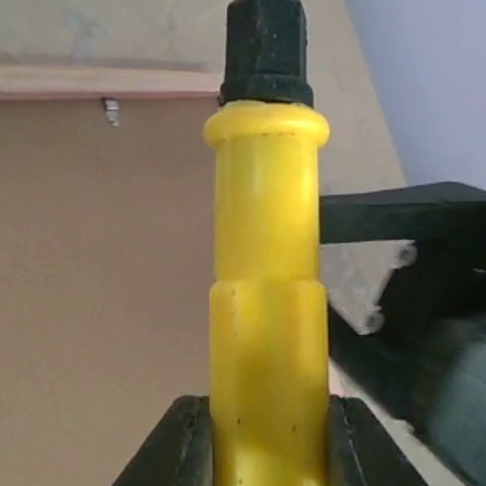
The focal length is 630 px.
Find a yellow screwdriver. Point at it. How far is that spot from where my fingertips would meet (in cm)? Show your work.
Where the fingertips would meet: at (271, 435), depth ≈ 9.5 cm
Yellow screwdriver: at (266, 306), depth ≈ 8.5 cm
Forward = object depth − fingertip depth = 8.5 − 9.5 = -1.0 cm
Right of the fingertips ≈ -0.1 cm
Down from the fingertips ≈ -2.1 cm
Straight-line distance = √(forward² + right² + down²) = √((-1.0)² + (-0.1)² + (-2.1)²) = 2.3 cm
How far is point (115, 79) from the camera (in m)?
0.364
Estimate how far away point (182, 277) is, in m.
0.368
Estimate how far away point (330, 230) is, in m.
0.139
